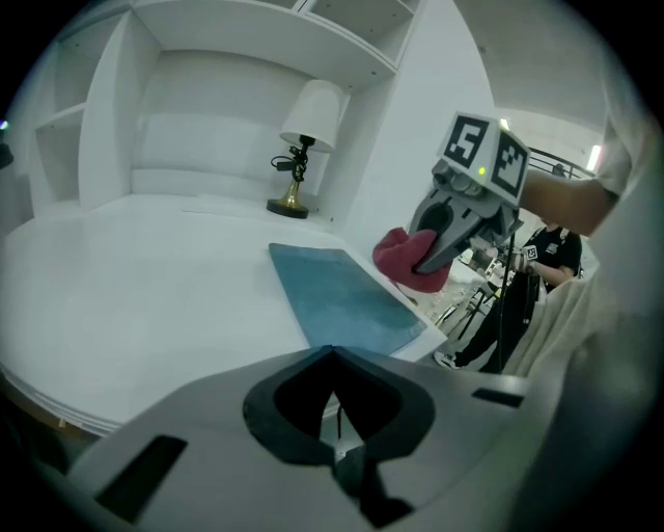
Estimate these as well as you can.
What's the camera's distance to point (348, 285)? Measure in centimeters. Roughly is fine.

22 centimeters

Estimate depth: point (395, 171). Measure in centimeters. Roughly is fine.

36 centimeters

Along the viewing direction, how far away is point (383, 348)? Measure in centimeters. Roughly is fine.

14 centimeters

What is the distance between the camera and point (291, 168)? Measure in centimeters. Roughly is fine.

41 centimeters

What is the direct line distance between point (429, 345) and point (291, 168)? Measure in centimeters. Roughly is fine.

52 centimeters

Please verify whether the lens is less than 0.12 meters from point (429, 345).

no

